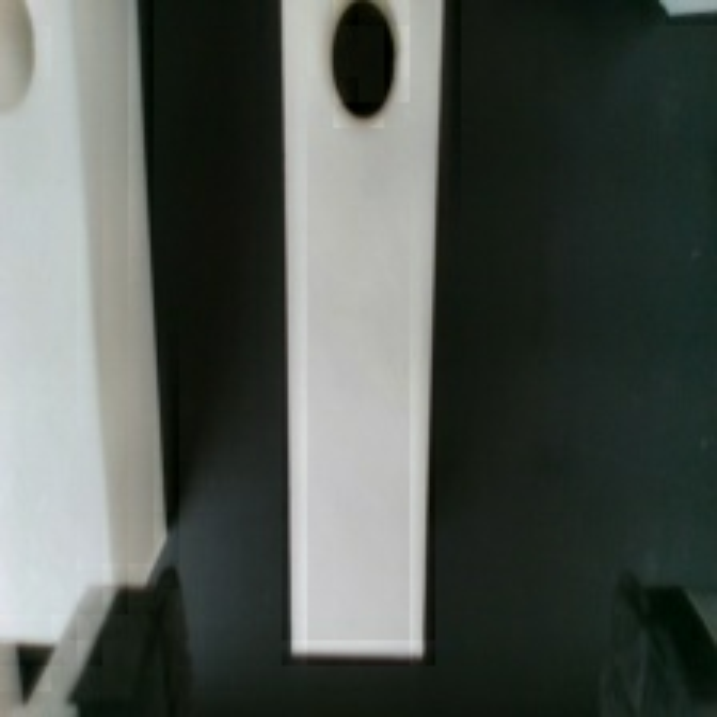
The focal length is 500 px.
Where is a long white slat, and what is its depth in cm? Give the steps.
Position in the image: (363, 385)
Opposite edges: (289, 329), (430, 329)
Size in the image = 430 - 289 = 141 px
Real size ≈ 3.0 cm
Depth = focal length * real size / size in the image = 500 * 3.0 / 141 = 10.6 cm
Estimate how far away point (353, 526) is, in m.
0.11
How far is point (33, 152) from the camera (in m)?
0.10
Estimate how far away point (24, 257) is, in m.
0.10
